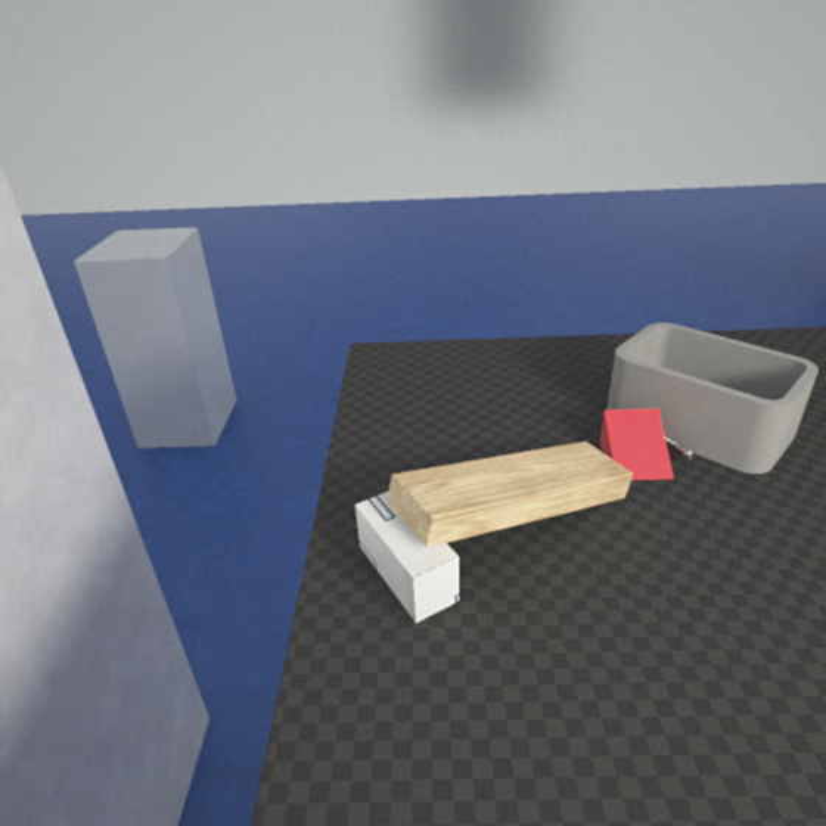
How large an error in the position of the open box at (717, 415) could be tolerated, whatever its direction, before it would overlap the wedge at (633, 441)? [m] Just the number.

0.006

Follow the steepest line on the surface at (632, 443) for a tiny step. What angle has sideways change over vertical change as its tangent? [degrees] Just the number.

57

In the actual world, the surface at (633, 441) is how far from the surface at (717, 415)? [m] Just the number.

0.071

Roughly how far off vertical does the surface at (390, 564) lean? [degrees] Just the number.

1

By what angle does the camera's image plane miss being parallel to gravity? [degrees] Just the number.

32

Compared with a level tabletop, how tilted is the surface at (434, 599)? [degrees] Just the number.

90

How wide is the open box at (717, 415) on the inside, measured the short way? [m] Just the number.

0.085

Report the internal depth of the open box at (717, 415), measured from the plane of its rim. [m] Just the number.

0.060

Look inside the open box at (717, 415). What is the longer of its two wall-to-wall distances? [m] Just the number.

0.135

